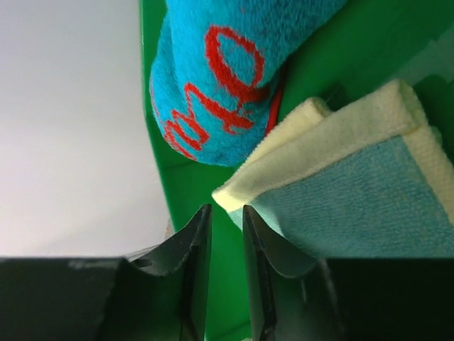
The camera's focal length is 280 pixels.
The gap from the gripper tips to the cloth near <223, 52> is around 83 millimetres.
